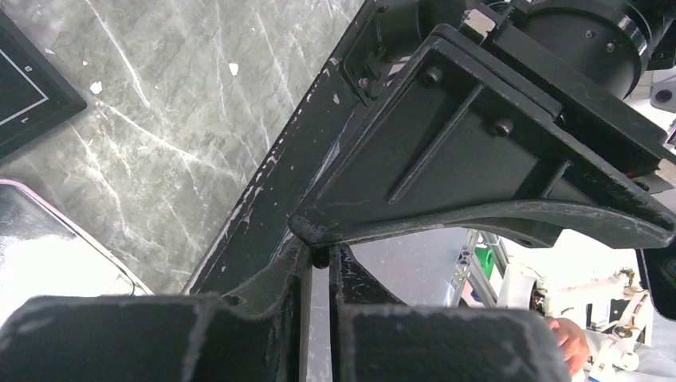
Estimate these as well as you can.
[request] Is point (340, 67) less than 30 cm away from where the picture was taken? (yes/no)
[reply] no
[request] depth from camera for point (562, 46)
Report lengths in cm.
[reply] 13.0
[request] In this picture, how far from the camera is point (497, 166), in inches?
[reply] 4.8
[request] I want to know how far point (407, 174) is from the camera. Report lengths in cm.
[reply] 12.2
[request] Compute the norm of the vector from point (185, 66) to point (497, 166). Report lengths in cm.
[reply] 24.1
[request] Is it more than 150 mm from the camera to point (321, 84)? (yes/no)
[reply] yes
